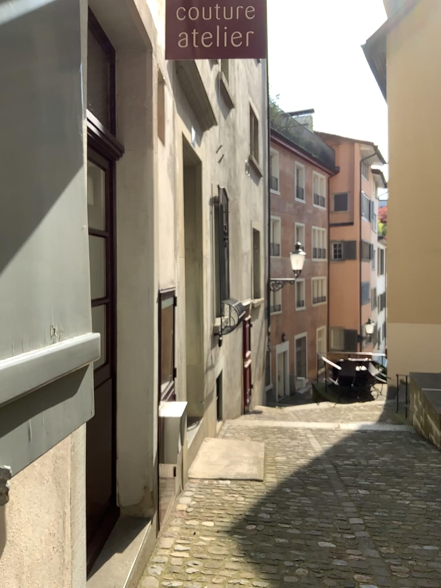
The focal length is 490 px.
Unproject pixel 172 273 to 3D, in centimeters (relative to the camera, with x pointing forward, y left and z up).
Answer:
(331, 33, 13)

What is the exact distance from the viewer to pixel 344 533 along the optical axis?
10.5 feet

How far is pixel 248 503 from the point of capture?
11.9ft

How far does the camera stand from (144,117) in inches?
112

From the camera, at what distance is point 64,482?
1.48 metres

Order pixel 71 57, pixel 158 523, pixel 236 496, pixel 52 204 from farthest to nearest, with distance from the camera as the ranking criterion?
pixel 236 496, pixel 158 523, pixel 71 57, pixel 52 204

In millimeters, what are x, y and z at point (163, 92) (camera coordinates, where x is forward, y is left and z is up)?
(3188, 378, 1298)

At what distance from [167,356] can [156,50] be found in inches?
79.0

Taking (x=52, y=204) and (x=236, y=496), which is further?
(x=236, y=496)

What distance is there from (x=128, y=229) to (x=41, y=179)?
1.73 meters

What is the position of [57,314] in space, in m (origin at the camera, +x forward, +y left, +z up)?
(1.16, 0.39, -0.05)

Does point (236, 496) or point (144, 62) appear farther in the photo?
point (236, 496)

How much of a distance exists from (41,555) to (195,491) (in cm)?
269

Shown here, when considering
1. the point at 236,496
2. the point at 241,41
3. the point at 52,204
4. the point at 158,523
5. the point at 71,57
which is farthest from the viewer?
the point at 236,496

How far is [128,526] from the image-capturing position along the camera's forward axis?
278 centimetres

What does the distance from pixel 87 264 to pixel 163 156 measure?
200 centimetres

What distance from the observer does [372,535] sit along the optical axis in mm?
3172

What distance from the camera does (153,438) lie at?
2.97m

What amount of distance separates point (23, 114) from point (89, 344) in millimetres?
585

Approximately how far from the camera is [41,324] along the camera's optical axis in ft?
3.59

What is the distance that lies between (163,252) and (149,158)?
23.0 inches

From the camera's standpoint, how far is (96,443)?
274 centimetres
